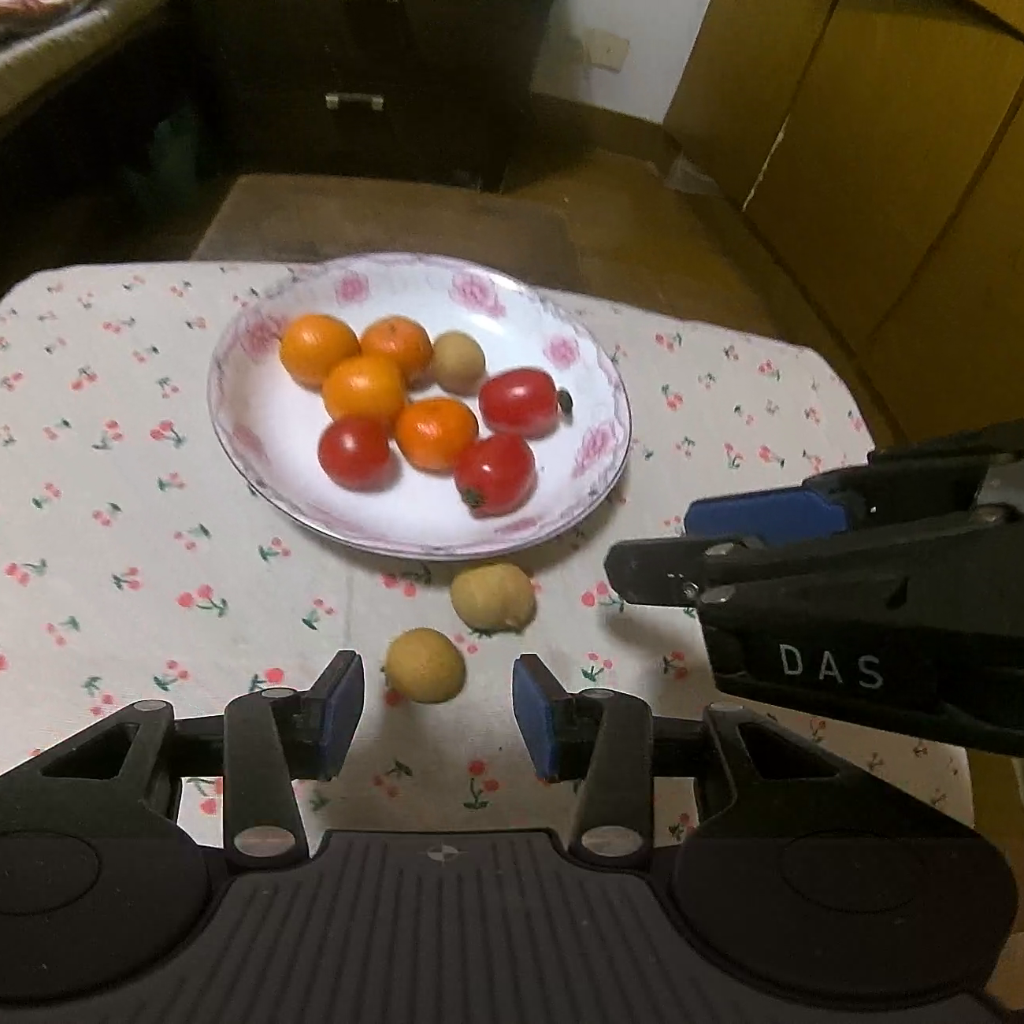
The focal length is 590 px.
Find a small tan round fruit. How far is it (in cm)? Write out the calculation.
Location: (424, 666)
Endpoints: (388, 647), (463, 685)
Span in the image = √((463 - 388)² + (685 - 647)²) = 84 px
Real span ≈ 3.0 cm
Distance from the camera = focal length × real span / span in the image = 590 × 3.0 / 84 = 21.1 cm
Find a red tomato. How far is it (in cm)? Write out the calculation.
Location: (493, 474)
Endpoints: (458, 492), (534, 459)
Span in the image = √((534 - 458)² + (492 - 459)²) = 83 px
Real span ≈ 3.4 cm
Distance from the camera = focal length × real span / span in the image = 590 × 3.4 / 83 = 24.2 cm
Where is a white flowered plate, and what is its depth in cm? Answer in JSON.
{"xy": [270, 424], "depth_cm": 24.4}
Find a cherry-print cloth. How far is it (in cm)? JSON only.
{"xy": [64, 552], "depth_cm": 20.8}
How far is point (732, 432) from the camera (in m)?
0.309
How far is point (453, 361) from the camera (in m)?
0.264
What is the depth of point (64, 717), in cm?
17.5
